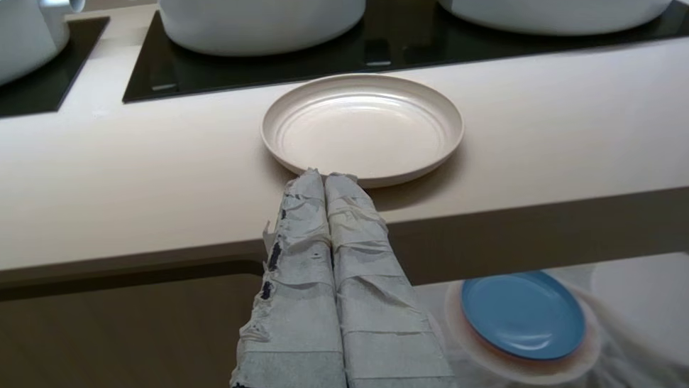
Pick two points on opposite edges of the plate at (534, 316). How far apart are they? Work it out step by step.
Real size ≈ 19.7 cm
Opposite edges: (470, 323), (582, 311)
Size in the image = √((582 - 470)² + (323 - 311)²) = 113 px
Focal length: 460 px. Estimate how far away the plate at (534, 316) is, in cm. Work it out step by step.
Depth = focal length · real size / size in the image = 460 · 19.7 / 113 = 80.2 cm
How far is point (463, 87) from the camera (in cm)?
54.6
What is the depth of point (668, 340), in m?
0.74
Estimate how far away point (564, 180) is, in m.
0.41
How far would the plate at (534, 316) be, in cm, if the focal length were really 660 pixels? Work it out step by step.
Depth = focal length · real size / size in the image = 660 · 19.7 / 113 = 115.1 cm
